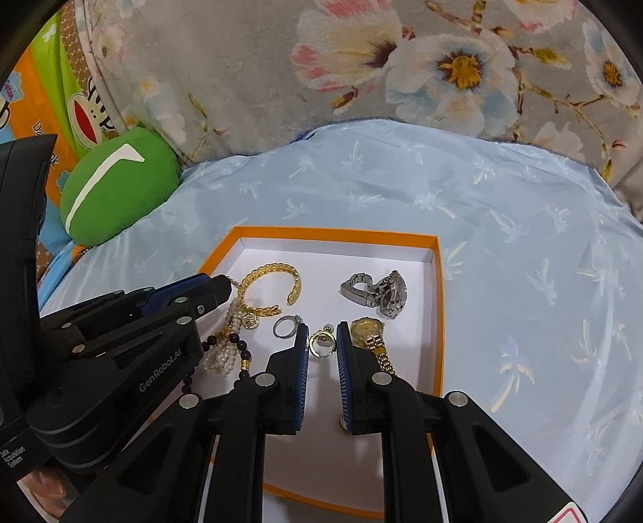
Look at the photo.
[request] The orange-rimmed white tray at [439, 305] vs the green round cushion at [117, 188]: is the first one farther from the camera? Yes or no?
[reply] no
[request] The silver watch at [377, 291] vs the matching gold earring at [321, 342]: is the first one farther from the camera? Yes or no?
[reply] yes
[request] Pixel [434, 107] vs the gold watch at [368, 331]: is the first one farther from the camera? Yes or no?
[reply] yes
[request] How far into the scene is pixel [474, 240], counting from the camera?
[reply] 21.9 centimetres
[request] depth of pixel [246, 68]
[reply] 30.4 centimetres
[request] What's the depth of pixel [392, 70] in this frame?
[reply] 27.0 centimetres
